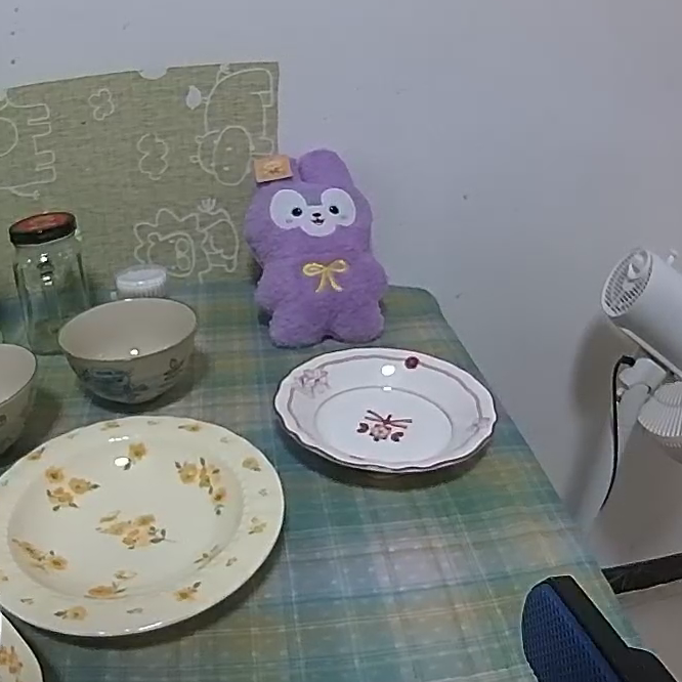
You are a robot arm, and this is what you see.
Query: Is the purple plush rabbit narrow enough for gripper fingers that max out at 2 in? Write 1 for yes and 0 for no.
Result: 0
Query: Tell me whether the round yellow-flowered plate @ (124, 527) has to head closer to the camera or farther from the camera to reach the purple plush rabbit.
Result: Farther
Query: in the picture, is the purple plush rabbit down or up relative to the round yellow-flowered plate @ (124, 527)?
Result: Up
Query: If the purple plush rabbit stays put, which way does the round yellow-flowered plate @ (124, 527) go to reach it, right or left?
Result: Right
